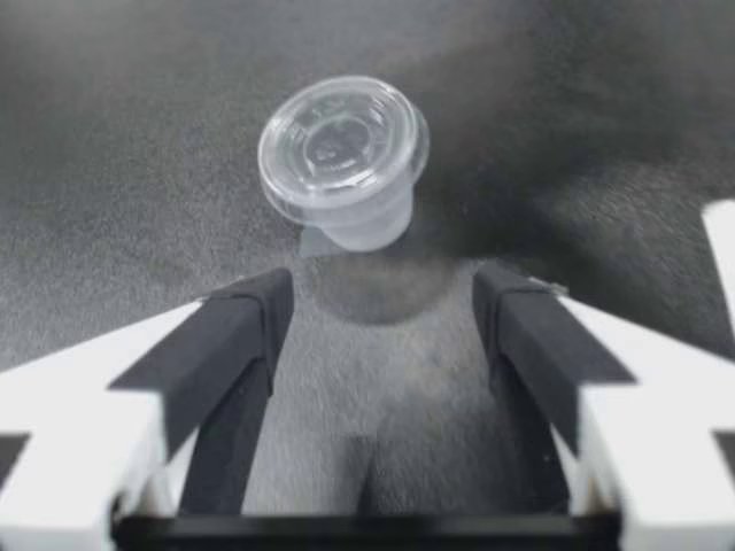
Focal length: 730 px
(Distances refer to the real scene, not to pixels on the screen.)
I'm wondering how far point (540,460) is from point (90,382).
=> The vector from point (90,382) to point (540,460) has a length of 5.8 centimeters.
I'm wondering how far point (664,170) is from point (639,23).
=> The vector from point (639,23) to point (664,170) has a length of 6.0 centimeters.
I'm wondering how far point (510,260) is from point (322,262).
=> The vector from point (322,262) to point (510,260) has a length of 5.4 centimeters.
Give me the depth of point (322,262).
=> Point (322,262) sits 21.4 centimeters from the camera.
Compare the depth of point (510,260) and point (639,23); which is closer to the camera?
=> Looking at point (510,260) and point (639,23), what sits nearer the lens is point (510,260).
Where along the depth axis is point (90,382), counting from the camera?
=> The image puts point (90,382) at a depth of 7.3 centimeters.
